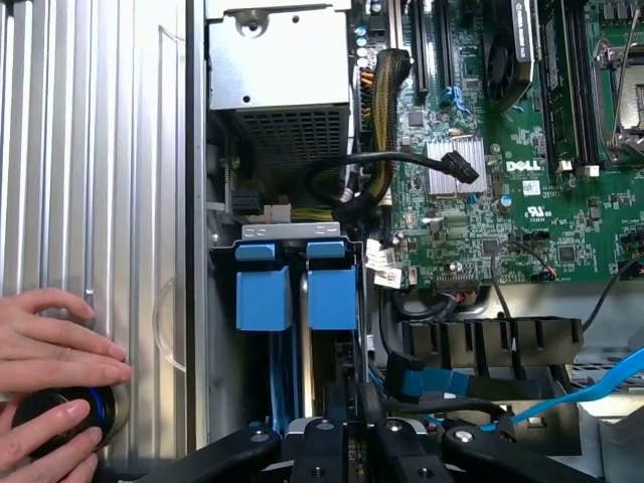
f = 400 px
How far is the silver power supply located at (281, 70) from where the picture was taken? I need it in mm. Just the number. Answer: 175
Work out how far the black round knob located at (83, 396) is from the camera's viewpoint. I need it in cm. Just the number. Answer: 29.6
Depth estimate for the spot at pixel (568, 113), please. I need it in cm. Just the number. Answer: 28.8
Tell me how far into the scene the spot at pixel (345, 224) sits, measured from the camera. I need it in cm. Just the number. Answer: 25.2
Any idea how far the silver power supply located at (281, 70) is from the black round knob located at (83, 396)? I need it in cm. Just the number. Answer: 27.9
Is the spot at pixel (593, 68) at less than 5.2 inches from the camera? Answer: no
